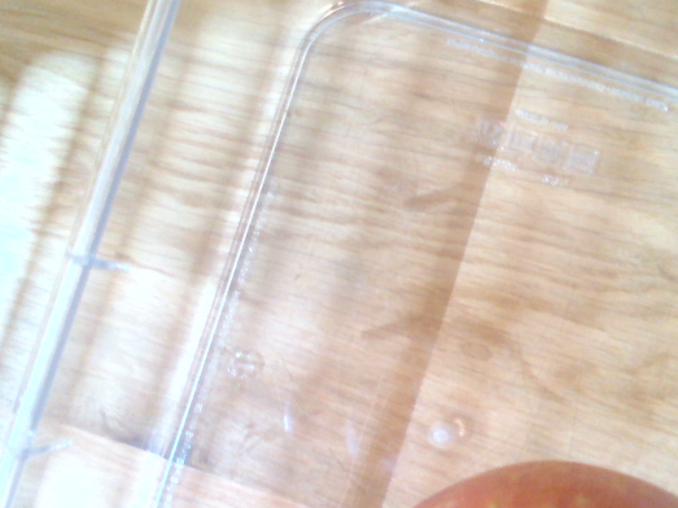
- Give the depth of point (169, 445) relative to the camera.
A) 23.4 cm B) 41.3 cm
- A
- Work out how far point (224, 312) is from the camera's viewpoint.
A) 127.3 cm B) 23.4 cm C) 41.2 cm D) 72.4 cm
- B
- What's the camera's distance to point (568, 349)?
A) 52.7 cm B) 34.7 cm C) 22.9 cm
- C
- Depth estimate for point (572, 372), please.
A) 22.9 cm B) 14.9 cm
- A
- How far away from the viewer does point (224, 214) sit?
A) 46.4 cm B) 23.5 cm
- B
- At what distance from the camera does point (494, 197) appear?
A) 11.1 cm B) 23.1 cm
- B
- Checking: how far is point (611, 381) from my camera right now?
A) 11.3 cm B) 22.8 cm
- B
